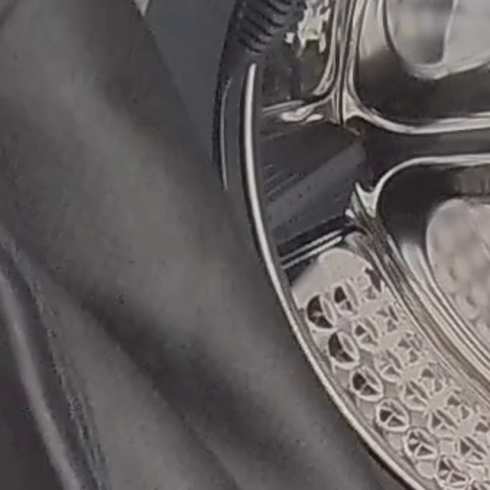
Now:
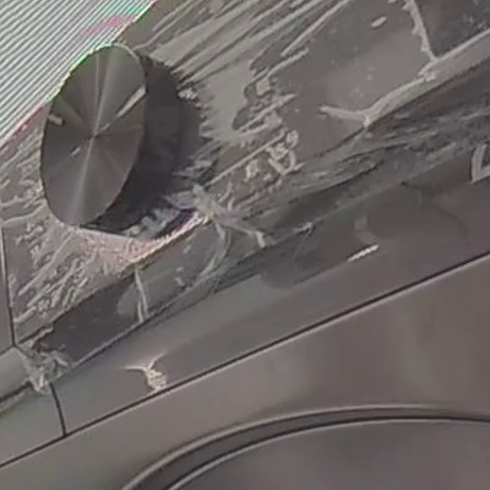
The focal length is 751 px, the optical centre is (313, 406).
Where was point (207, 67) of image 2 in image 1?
out of view
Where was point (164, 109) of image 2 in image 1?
out of view
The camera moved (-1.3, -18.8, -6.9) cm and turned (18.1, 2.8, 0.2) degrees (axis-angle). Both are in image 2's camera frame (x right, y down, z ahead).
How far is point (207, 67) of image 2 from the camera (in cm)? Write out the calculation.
Match in image 1: out of view, so can't triangulate
Depth by eye ~ 21.0 cm
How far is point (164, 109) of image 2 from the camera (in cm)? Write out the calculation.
Match in image 1: out of view, so can't triangulate
Depth by eye ~ 21.2 cm
